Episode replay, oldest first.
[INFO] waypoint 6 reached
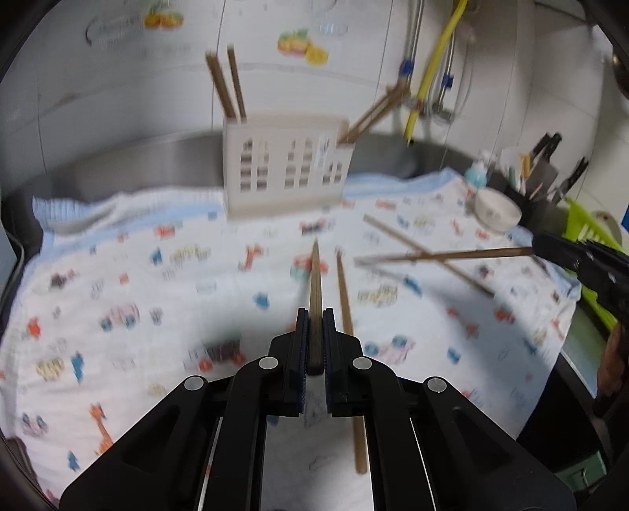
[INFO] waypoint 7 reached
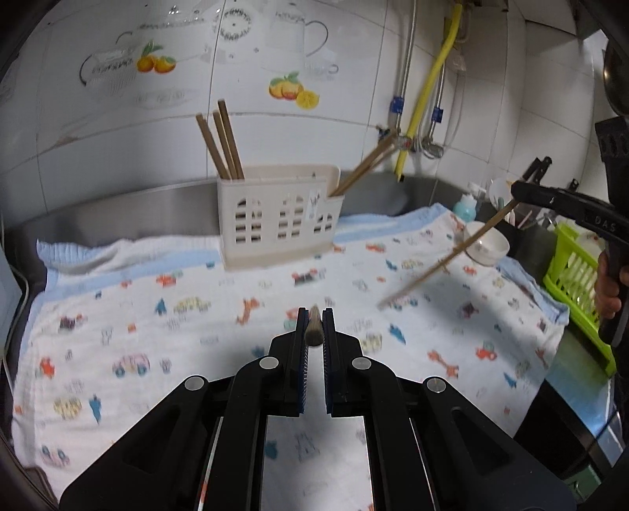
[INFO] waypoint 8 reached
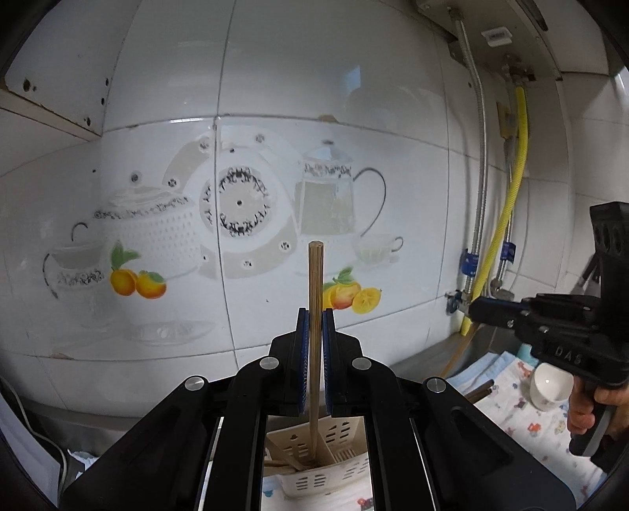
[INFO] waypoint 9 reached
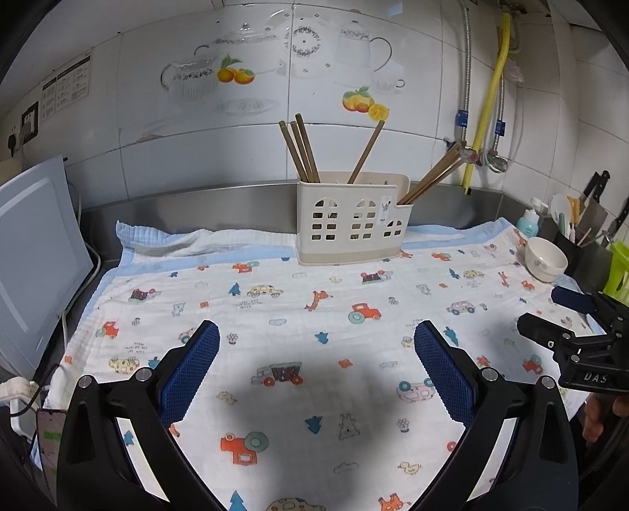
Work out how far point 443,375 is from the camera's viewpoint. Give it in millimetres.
About 77mm from the camera.
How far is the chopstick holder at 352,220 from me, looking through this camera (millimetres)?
Roughly 366mm.
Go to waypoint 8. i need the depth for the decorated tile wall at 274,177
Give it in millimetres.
Estimated at 227mm.
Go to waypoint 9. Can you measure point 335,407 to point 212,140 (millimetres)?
Best guess: 434mm.
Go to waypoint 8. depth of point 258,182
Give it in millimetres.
Roughly 222mm.
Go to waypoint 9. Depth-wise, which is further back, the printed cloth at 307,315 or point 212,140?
That's point 212,140.
